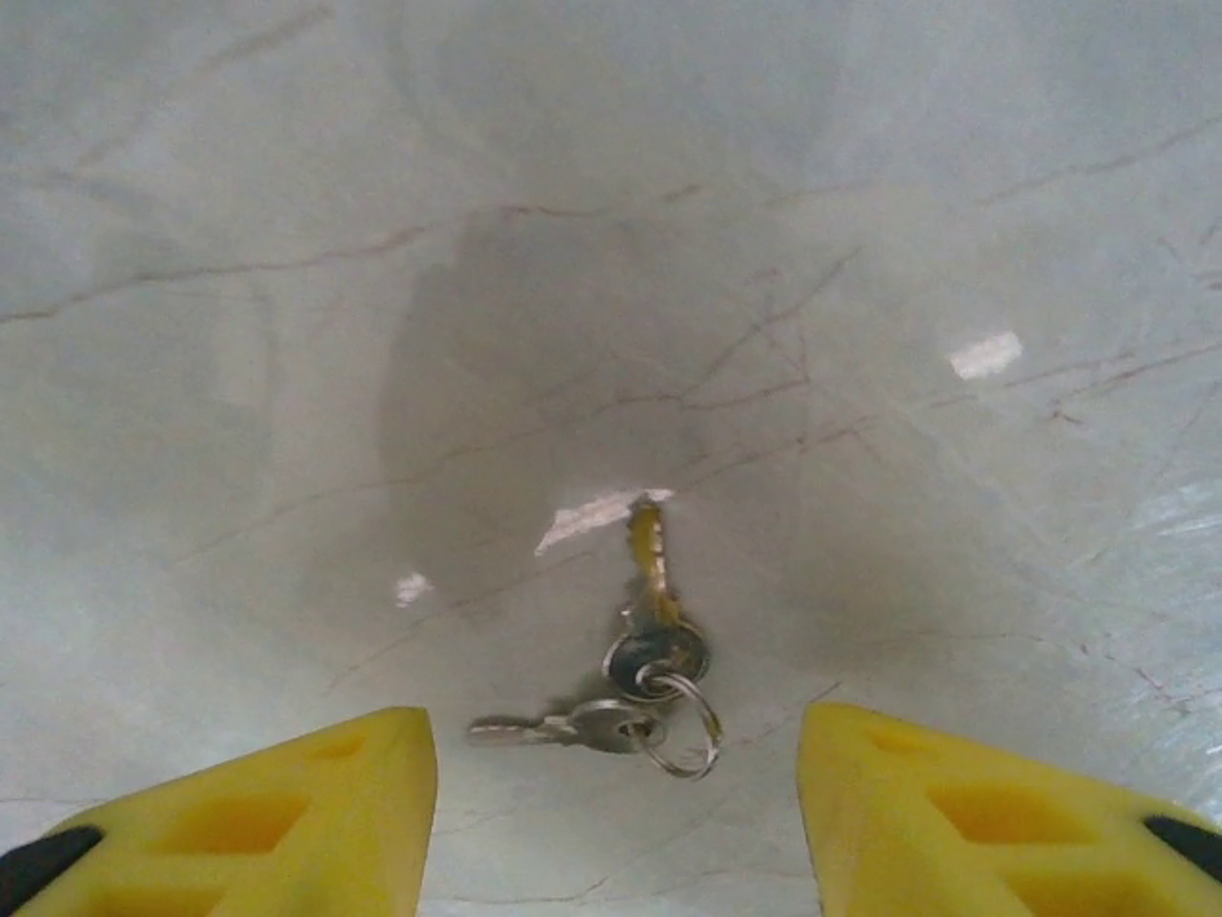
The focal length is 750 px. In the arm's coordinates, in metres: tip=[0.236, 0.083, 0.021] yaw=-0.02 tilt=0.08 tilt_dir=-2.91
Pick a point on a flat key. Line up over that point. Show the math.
Flat key: at (653, 656)
Spot straight below the gripper: (620, 675)
Gap right in the picture ≈ 0.005 m
Gap up in the picture ≈ 0.004 m
Picture right, in the arm's axes = (cos(yaw), sin(yaw)) = (cos(-0.02), sin(-0.02)) = (1.000, -0.020)
Picture up, in the arm's axes = (-sin(yaw), cos(yaw)) = (0.020, 1.000)
Move = gap right × picture right + gap up × picture up = 0.005 × (1.000, -0.020) + 0.004 × (0.020, 1.000) = (0.005, 0.004) m
Goal = tip + move = (0.236, 0.083) + (0.005, 0.004) = (0.241, 0.087) m
Distance to move = √(0.005² + 0.004²) = 0.006 m
Lined up to begin with (within 0.02 m)? 0.006 < 0.02, so yes
